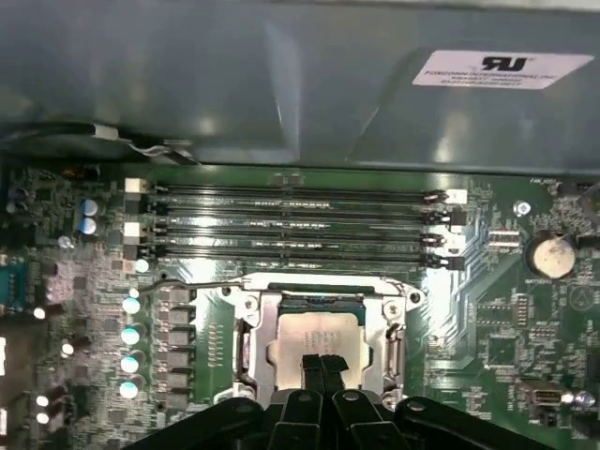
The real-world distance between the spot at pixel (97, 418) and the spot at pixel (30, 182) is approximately 12 centimeters.
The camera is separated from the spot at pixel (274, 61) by 8 centimeters.
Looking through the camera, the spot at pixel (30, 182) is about 19 centimeters away.
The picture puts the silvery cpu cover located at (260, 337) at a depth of 18 centimeters.
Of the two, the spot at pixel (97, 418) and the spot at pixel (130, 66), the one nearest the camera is the spot at pixel (130, 66).
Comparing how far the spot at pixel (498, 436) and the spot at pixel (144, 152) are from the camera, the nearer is the spot at pixel (498, 436).
